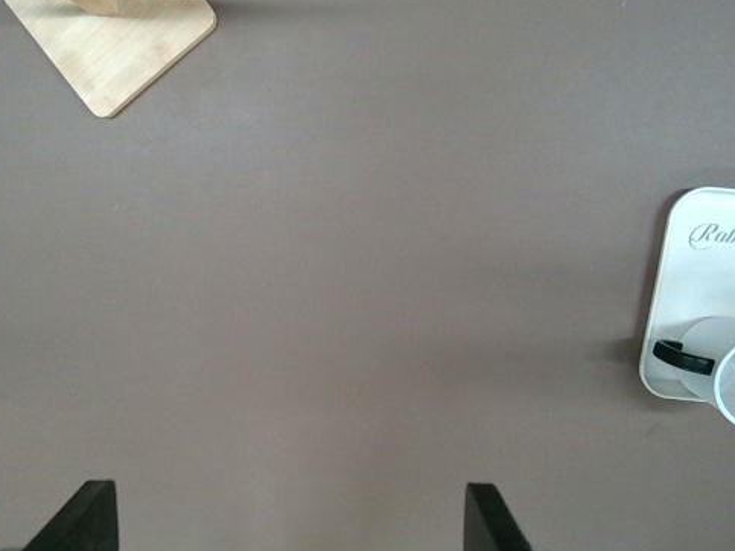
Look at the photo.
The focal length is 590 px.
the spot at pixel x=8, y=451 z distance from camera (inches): 26
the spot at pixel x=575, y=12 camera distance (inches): 23
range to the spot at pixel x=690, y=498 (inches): 26
